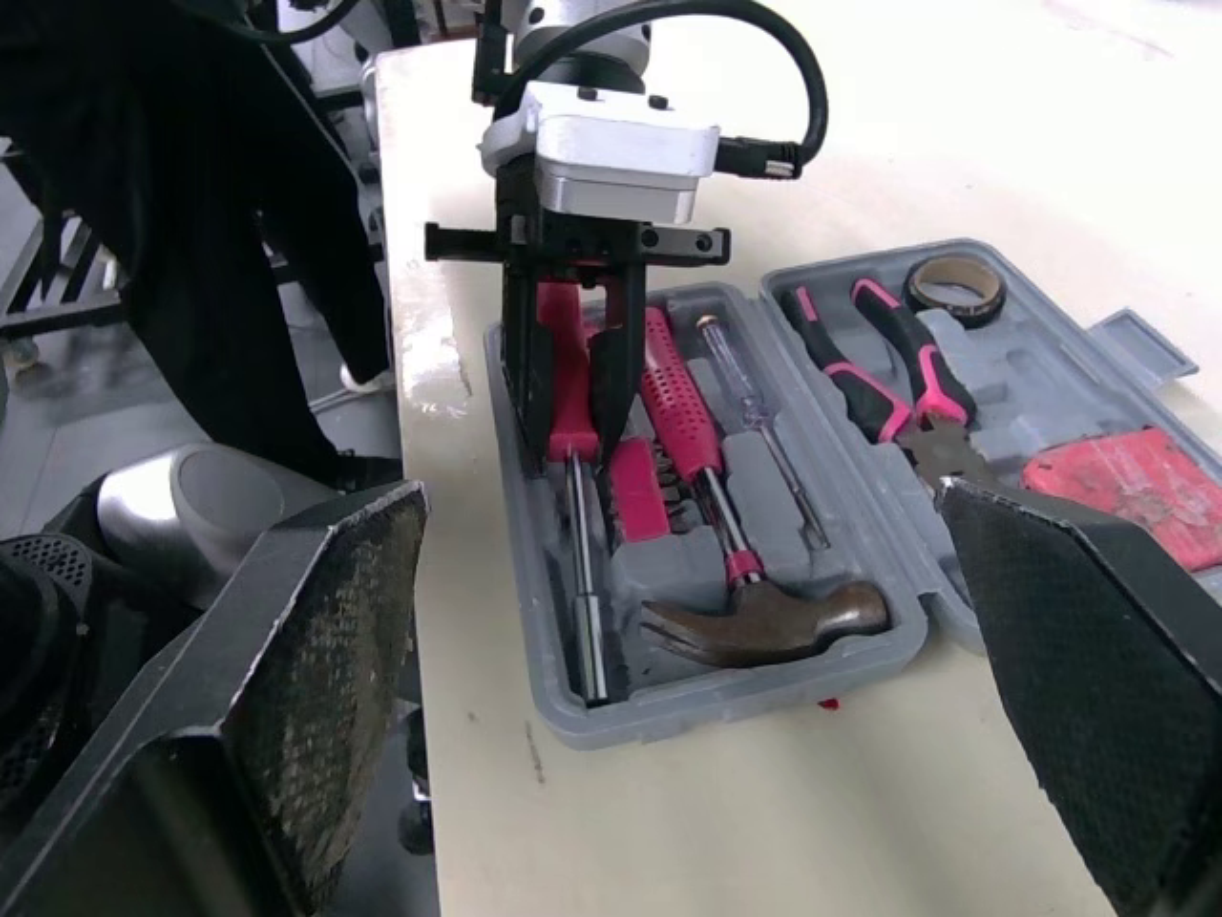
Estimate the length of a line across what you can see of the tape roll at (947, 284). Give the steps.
Actual size ≈ 4.2 cm
Opposite edges: (910, 272), (1002, 303)
Size in the image = √((1002 - 910)² + (303 - 272)²) = 97 px
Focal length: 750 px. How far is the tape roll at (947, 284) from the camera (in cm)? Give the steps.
Distance = focal length × actual size / size in the image = 750 × 4.2 / 97 = 32.5 cm
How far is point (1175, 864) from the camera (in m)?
0.06
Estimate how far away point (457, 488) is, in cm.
29.3
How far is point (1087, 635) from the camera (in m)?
0.07
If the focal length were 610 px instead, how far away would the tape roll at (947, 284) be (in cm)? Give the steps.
Distance = focal length × actual size / size in the image = 610 × 4.2 / 97 = 26.4 cm
